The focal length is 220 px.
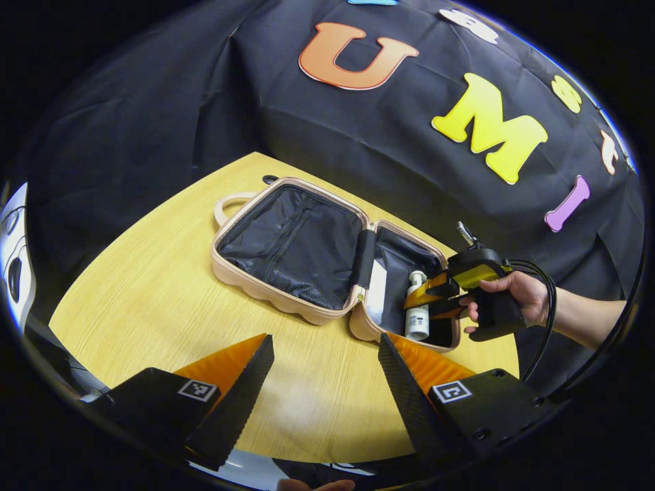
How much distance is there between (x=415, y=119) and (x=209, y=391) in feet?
2.209

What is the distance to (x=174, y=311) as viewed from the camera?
21.7cm

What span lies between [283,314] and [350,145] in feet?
1.751

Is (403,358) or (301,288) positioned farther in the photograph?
(301,288)

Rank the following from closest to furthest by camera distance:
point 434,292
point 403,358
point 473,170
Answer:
point 403,358 < point 434,292 < point 473,170

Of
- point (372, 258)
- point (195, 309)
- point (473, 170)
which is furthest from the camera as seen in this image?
point (473, 170)

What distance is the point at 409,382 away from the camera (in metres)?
0.078

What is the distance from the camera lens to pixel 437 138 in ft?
1.574

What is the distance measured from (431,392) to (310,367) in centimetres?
23.5

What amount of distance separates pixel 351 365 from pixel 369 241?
26.1 centimetres

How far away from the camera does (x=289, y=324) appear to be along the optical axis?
28.9 cm

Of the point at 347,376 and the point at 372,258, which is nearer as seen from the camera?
the point at 347,376

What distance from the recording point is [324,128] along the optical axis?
542 millimetres

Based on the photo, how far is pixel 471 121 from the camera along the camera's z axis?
1.327ft

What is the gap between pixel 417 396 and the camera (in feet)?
0.217

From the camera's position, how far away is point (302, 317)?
306mm

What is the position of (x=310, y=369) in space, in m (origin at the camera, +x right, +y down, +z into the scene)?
(-0.024, 0.192, 0.249)

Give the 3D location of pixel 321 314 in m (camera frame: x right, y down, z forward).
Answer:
(-0.008, 0.106, 0.278)

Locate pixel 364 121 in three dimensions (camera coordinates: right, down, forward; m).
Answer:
(0.098, -0.392, 0.503)

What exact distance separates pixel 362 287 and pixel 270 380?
206 millimetres

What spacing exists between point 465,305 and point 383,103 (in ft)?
1.889

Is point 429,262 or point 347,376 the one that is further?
point 429,262

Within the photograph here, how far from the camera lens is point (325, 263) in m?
0.356
